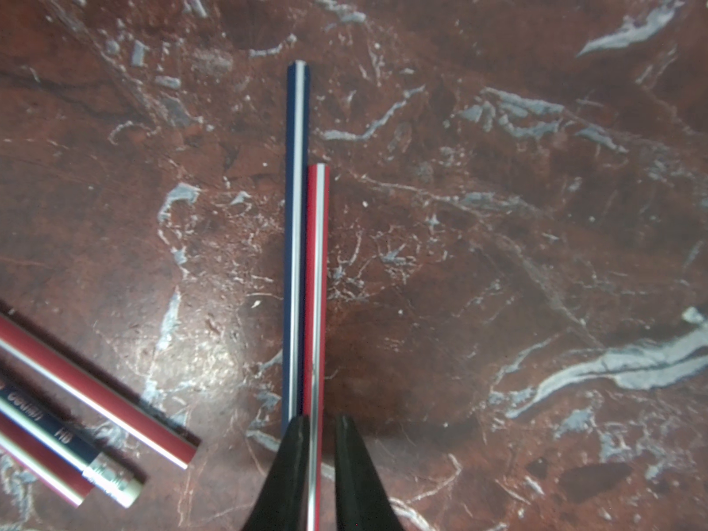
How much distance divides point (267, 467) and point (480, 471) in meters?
0.083

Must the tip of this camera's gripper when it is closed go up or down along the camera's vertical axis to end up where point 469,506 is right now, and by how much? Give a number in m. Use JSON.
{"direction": "down", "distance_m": 0.039}

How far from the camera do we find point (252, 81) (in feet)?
0.308

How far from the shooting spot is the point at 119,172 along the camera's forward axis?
0.090 metres

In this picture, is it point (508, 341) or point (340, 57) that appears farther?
point (508, 341)

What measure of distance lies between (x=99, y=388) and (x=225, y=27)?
12.0 centimetres

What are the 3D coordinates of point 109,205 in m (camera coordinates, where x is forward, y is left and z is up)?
(0.091, 0.083, 0.019)

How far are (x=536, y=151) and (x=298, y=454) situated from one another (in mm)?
118

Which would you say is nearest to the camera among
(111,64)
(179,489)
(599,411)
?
(111,64)

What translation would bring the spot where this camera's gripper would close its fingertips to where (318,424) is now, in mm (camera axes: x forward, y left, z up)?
(11, 3, -4)

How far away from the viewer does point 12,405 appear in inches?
3.45

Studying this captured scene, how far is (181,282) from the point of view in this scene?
0.098 m

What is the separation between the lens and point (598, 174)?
0.380 ft

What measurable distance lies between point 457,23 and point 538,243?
0.075 metres

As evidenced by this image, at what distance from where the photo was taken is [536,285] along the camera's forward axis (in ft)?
0.385

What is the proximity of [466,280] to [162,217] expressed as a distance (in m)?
0.109

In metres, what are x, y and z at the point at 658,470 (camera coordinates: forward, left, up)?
(0.135, -0.119, -0.076)

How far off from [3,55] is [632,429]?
0.837 ft

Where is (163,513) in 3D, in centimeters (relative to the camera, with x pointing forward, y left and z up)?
(10.7, 7.3, -8.8)

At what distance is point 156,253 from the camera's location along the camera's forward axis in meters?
0.095

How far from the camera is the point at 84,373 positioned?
0.306 ft

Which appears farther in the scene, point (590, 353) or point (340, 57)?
point (590, 353)

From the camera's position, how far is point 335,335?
0.355 feet

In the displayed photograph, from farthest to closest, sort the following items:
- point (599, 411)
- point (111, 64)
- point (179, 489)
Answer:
point (599, 411), point (179, 489), point (111, 64)

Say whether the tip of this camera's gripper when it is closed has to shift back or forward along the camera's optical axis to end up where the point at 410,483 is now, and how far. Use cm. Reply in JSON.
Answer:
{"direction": "forward", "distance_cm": 2.5}

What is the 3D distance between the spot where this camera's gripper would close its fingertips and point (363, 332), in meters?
0.033
